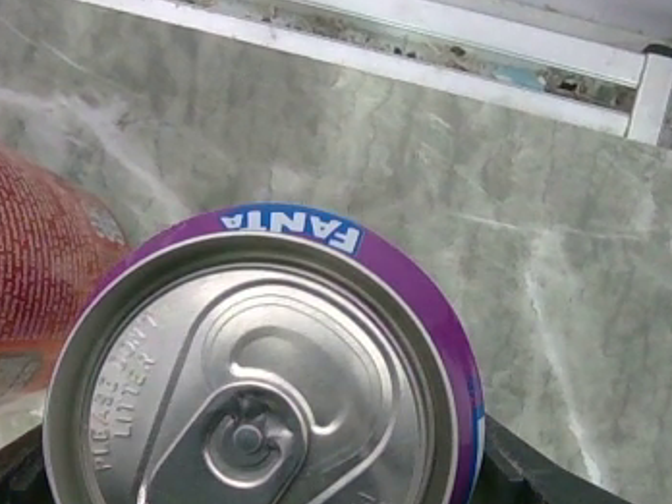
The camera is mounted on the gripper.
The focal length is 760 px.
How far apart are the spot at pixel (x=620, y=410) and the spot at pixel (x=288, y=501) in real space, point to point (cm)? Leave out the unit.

14.0

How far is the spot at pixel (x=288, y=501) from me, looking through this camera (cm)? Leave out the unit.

9.9

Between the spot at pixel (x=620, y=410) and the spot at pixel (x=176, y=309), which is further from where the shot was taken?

spot at pixel (x=620, y=410)

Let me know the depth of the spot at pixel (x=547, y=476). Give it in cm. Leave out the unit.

10.4

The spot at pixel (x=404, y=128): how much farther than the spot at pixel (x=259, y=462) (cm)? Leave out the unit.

11.9

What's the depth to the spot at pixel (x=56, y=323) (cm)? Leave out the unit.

14.8

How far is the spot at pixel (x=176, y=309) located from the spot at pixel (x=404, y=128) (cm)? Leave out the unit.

12.9

